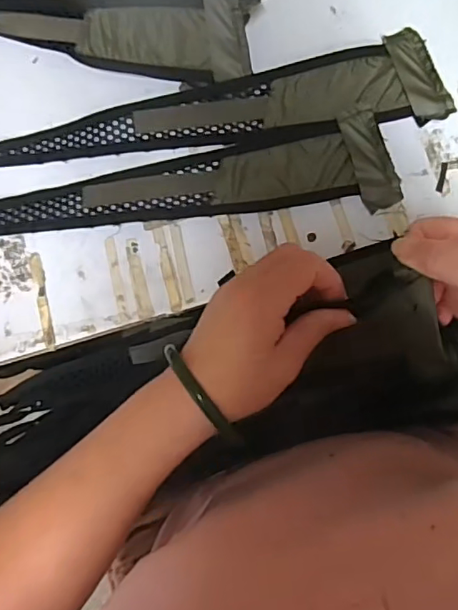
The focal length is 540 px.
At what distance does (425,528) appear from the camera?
274 millimetres

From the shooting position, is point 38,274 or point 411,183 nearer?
point 411,183

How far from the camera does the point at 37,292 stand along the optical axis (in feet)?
1.657

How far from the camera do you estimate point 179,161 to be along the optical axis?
0.493m

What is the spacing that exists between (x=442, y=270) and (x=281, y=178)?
8.44 inches

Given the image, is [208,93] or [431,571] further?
[208,93]

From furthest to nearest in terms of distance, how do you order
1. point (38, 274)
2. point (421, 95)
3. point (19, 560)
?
point (38, 274) → point (421, 95) → point (19, 560)

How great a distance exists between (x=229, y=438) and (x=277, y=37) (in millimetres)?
368

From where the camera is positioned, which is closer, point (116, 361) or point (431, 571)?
point (431, 571)

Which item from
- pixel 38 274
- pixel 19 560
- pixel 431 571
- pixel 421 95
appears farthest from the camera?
pixel 38 274

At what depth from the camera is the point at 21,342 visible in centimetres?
50.3

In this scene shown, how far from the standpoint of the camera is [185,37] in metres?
0.468

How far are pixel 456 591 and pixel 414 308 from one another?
14.8 centimetres

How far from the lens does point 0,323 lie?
0.508 m

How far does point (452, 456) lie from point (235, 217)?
0.269 metres

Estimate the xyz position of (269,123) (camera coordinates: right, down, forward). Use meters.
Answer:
(0.037, -0.166, 0.478)

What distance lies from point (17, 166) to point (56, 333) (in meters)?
0.162

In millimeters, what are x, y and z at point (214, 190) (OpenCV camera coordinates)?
(-12, -105, 482)

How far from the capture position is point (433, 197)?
0.456 m

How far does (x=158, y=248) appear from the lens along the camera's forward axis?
0.492 metres

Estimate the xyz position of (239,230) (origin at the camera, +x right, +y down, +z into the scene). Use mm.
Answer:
(10, -68, 480)

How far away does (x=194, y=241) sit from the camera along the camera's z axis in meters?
0.487

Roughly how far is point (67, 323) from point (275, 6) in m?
0.353
